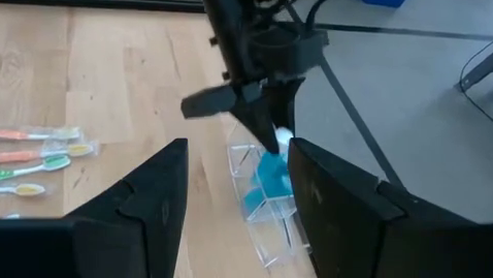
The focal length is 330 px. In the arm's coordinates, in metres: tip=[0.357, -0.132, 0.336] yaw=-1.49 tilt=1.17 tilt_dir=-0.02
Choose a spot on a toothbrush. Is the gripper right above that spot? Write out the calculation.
Toothbrush: pixel (74, 150)
Where the gripper would land: below the picture
Gap right in the picture ≈ -0.119 m
Gap up in the picture ≈ 0.201 m
Picture right, in the arm's axes = (cos(yaw), sin(yaw)) = (cos(-1.49), sin(-1.49)) = (0.081, -0.997)
Picture up, in the arm's axes = (-sin(yaw), cos(yaw)) = (0.997, 0.081)
Move = gap right × picture right + gap up × picture up = -0.119 × (0.081, -0.997) + 0.201 × (0.997, 0.081) = (0.191, 0.135) m
Target = tip + move = (0.357, -0.132) + (0.191, 0.135) = (0.548, 0.003) m
Distance to move = √(0.191² + 0.135²) = 0.234 m
Lined up (within 0.02 m)? 0.234 ≥ 0.02, so no
